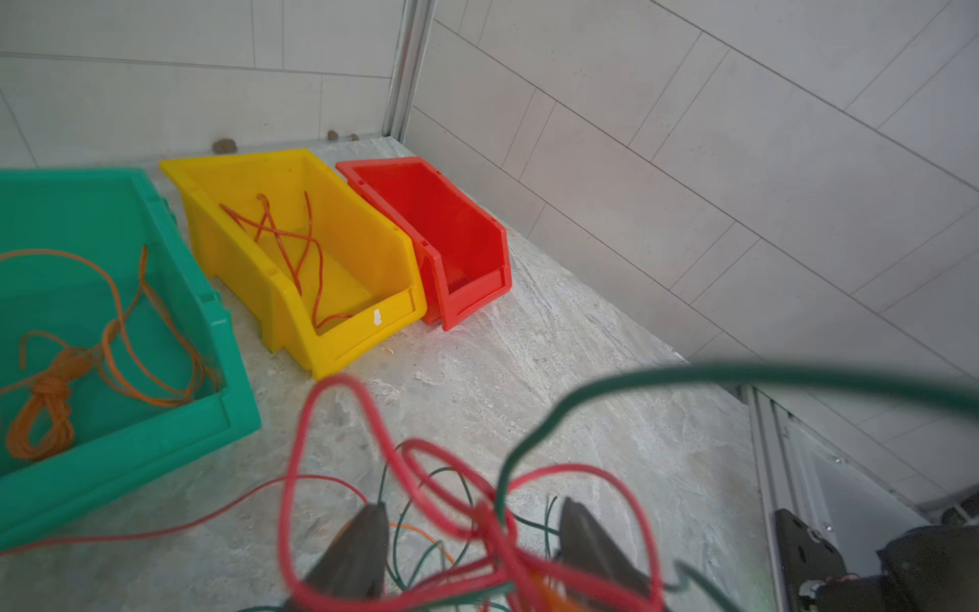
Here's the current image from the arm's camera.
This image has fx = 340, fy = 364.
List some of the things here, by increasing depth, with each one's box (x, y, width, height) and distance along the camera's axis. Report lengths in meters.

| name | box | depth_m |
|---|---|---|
| yellow plastic bin | [160, 149, 267, 230] | 0.327 |
| red plastic bin | [337, 157, 175, 173] | 0.403 |

